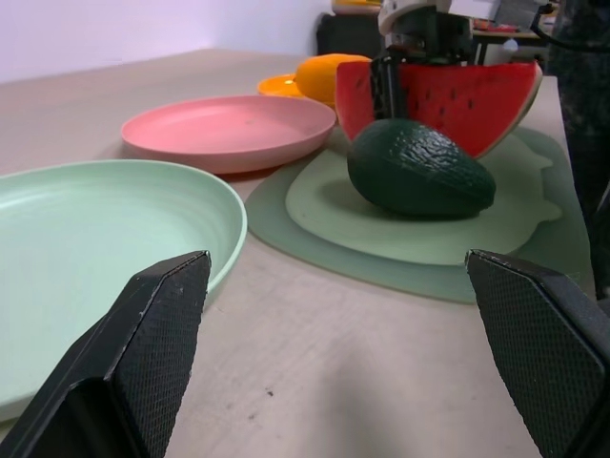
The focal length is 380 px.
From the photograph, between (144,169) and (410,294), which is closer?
(410,294)

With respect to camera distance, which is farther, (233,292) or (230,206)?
(230,206)

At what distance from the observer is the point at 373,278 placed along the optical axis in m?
0.185

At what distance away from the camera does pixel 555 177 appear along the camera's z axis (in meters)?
0.287

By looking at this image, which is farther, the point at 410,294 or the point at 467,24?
the point at 467,24

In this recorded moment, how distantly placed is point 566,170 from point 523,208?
0.098m

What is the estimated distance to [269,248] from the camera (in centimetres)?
20.7

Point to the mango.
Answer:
[329, 77]

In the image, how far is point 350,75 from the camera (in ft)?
0.983

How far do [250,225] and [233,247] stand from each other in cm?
4.5

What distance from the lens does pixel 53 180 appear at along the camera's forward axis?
24.9cm

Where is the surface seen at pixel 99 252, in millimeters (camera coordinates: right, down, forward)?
(-111, 12, 200)

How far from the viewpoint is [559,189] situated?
0.271m

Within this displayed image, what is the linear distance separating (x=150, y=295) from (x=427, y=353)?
116mm

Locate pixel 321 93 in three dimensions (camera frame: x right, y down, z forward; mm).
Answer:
(20, -164, 449)

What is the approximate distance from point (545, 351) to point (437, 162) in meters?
0.153

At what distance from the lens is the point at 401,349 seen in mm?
149

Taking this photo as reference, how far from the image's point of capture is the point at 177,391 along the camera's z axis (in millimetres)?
77
